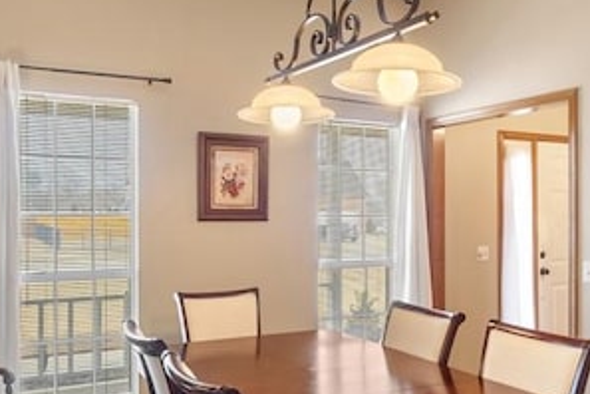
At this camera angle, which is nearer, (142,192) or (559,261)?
(142,192)

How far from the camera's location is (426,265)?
15.1 feet

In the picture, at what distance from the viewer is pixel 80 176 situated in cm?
377

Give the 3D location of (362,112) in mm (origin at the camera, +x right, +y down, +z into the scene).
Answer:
(495, -615, 4611)

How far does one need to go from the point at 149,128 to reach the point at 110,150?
0.27 meters

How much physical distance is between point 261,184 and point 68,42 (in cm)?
145

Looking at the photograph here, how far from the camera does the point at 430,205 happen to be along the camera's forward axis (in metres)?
4.78

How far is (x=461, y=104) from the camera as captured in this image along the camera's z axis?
440 centimetres

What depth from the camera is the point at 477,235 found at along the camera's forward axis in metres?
4.99

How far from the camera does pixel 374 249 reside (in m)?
4.72

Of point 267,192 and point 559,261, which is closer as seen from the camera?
point 267,192

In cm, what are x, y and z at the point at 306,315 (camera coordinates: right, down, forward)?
(9, 81, 437)

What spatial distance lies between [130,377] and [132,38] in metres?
2.05

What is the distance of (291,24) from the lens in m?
4.37

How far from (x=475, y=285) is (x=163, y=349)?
3.38 metres

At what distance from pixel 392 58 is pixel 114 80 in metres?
2.29

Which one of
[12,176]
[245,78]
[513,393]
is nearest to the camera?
[513,393]

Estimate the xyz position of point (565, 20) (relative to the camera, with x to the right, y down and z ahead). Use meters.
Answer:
(1.55, -1.01, 3.58)

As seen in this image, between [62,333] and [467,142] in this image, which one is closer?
[62,333]

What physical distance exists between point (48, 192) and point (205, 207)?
92cm

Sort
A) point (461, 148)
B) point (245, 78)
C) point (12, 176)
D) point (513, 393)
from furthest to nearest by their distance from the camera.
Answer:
point (461, 148), point (245, 78), point (12, 176), point (513, 393)

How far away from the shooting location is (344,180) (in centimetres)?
459

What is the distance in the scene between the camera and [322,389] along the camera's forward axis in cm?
232
